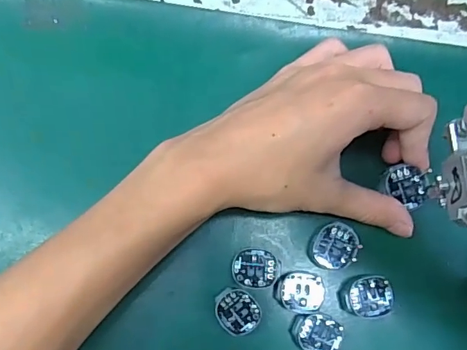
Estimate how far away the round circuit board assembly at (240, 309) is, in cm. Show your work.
Opposite edges: (237, 288), (237, 336)
Actual size ≈ 2.9 cm
Apparent size = 336 − 288 = 48 px
Focal length ≈ 440 px
Depth = focal length × actual size ÷ apparent size = 440 × 2.9 ÷ 48 = 26.6 cm
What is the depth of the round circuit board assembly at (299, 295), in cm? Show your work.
Opposite edges: (273, 292), (325, 292)
Actual size ≈ 3.1 cm
Apparent size = 325 − 273 = 52 px
Depth = focal length × actual size ÷ apparent size = 440 × 3.1 ÷ 52 = 26.2 cm
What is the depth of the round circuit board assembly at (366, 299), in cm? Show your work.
Opposite edges: (338, 296), (394, 296)
Actual size ≈ 3.3 cm
Apparent size = 394 − 338 = 56 px
Depth = focal length × actual size ÷ apparent size = 440 × 3.3 ÷ 56 = 25.9 cm
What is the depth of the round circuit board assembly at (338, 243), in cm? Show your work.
Opposite edges: (309, 246), (362, 246)
Actual size ≈ 3.1 cm
Apparent size = 362 − 309 = 53 px
Depth = focal length × actual size ÷ apparent size = 440 × 3.1 ÷ 53 = 25.7 cm
